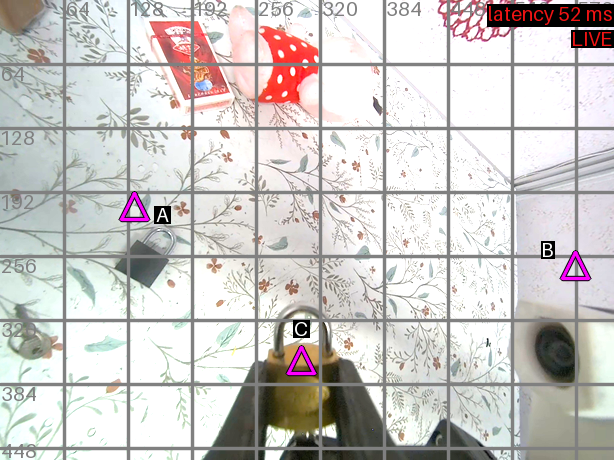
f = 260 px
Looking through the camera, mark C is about 8.8 centimeters away.
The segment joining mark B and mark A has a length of 81.2 centimeters.
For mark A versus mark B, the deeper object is mark B.
